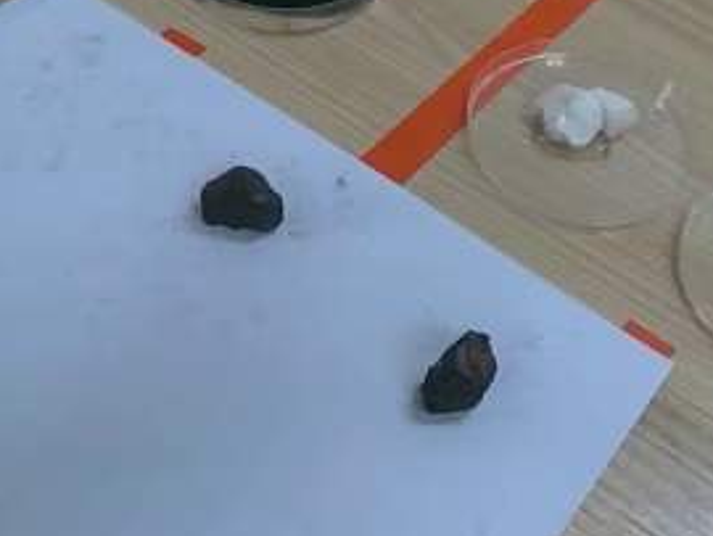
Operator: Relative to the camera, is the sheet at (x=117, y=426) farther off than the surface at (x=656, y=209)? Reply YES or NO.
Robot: NO.
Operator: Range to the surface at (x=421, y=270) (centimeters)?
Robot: 36.4 centimetres.
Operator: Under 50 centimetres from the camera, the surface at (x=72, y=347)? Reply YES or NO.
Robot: YES.
